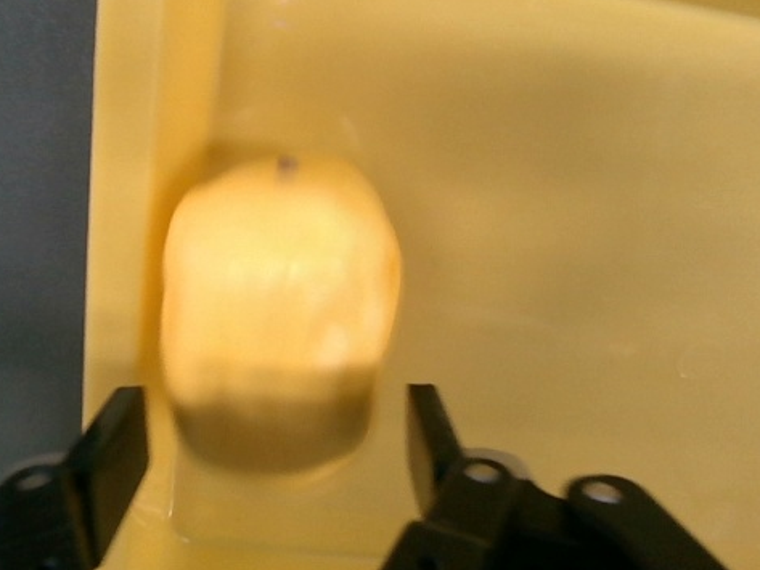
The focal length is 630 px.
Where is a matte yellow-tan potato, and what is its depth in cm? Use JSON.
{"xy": [278, 313], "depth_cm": 13.6}
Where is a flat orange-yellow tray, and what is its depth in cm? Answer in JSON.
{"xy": [569, 134], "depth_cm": 17.0}
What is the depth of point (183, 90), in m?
0.149
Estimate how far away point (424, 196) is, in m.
0.176
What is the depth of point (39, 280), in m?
0.186
